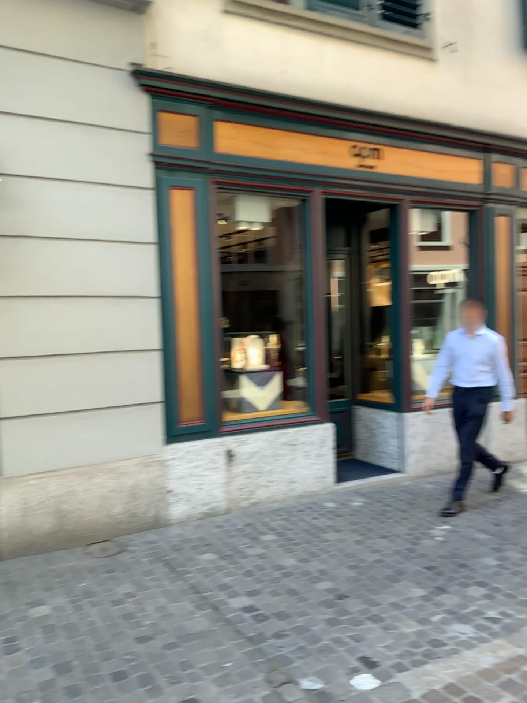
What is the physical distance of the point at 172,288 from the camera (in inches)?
180

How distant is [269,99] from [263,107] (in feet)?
0.27

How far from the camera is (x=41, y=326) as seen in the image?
4035mm

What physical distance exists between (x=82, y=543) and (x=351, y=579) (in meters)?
1.92

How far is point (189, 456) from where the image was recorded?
466 centimetres

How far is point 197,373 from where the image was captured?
469 cm

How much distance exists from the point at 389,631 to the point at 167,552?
1658mm

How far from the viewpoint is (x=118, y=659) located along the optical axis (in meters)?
2.78

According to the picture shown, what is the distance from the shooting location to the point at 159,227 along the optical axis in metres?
4.50

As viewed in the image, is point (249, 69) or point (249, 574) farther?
point (249, 69)

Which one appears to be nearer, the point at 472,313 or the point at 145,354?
the point at 145,354

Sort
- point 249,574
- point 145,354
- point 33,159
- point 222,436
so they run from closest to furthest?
point 249,574 → point 33,159 → point 145,354 → point 222,436

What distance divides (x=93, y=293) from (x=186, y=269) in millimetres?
771

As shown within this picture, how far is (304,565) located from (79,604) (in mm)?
1378

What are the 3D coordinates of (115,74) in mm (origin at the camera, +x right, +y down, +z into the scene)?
(-1087, -2003, 4277)

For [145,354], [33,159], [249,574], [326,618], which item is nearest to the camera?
[326,618]

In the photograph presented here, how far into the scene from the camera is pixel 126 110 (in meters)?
4.32

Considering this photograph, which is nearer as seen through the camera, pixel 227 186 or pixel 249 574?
pixel 249 574

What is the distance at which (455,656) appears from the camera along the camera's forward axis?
2.76 metres

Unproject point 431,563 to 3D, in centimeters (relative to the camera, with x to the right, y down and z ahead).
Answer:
(108, 138, 380)

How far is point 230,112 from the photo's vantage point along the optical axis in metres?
4.74

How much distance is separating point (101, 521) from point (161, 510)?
47cm

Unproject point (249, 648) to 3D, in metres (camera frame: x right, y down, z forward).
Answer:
(-0.07, 1.45, 2.85)
